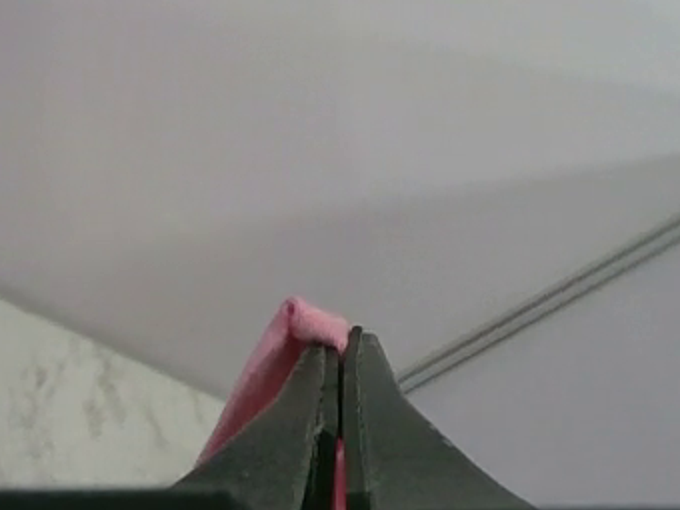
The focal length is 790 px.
[request] Could you estimate how far the spot at (433, 239) is from the camera? Roughly is fine.
[reply] Estimated at 998 millimeters.
[request] Please verify whether the lens is less than 400 millimeters from the spot at (619, 465).
[reply] no
[request] What's the depth of the spot at (661, 37) in this frame? Roughly is fine.
[reply] Depth: 824 millimeters.
[request] Compute the depth of the spot at (497, 141) in camera coordinates. Roughly is fine.
[reply] 891 millimeters from the camera.
[request] What's the spatial distance between the spot at (433, 239) and the spot at (661, 37)? Roughly is fine.
[reply] 354 millimeters
[request] So is the spot at (113, 441) further from the camera than 700 millimeters, would you say?
[reply] yes
[request] What's the distance to the spot at (645, 127) from the camera position? Roughly is fine.
[reply] I'd estimate 920 millimeters.
[request] Now find how far the spot at (619, 465) is from the spot at (113, 441). Roughly is fine.
[reply] About 636 millimeters, straight-line.
